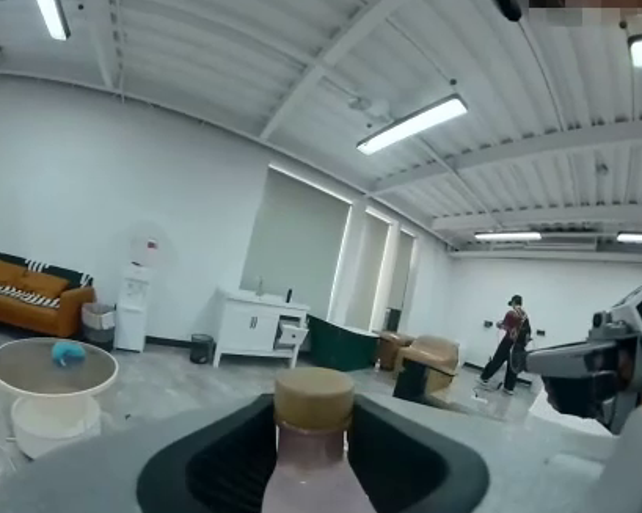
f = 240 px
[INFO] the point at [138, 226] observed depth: 88.2 inches
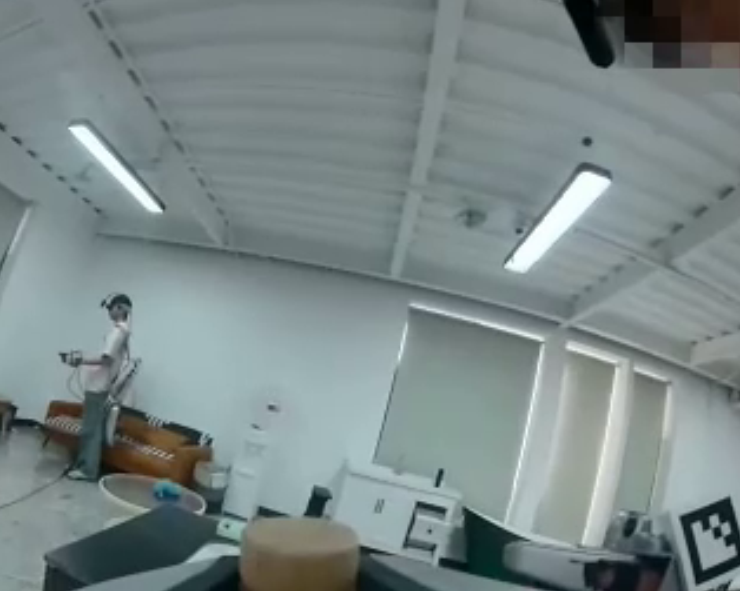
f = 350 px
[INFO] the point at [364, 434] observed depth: 132.4 inches
